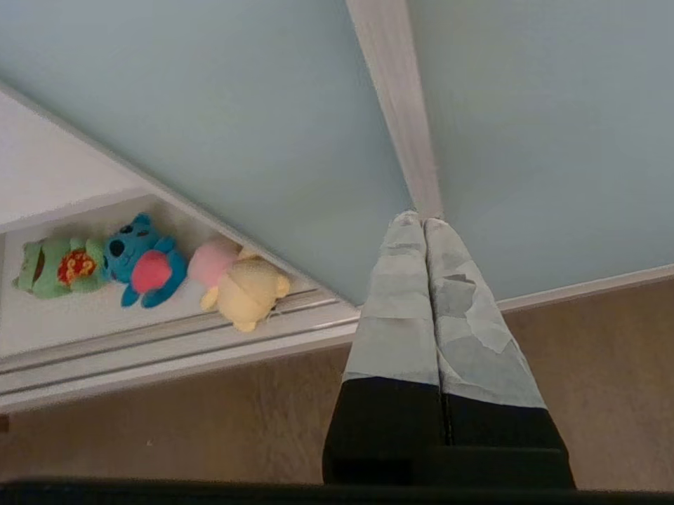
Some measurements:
- Is the point at (200, 117) located more distant from the camera compared to the point at (189, 241)?
A: Yes B: No
- B
- what is distance of the point at (636, 295) to the camera
A: 52 centimeters B: 80 centimeters C: 34 centimeters
- B
- The point at (43, 386): less than 71 centimeters from camera?
A: Yes B: No
- B
- What's the z-distance of the point at (135, 343) from the camera?
A: 31 centimeters B: 54 centimeters C: 93 centimeters
- C
- 50 centimeters: is the point at (182, 389) farther than that from the camera?
A: No B: Yes
- B
- How far is the point at (273, 337) from where the picture was taken?
A: 51 centimeters B: 30 centimeters C: 86 centimeters D: 146 centimeters
- C
- Please determine how far apart the point at (189, 241) and the point at (182, 389) are.
A: 31 centimeters B: 16 centimeters
- A
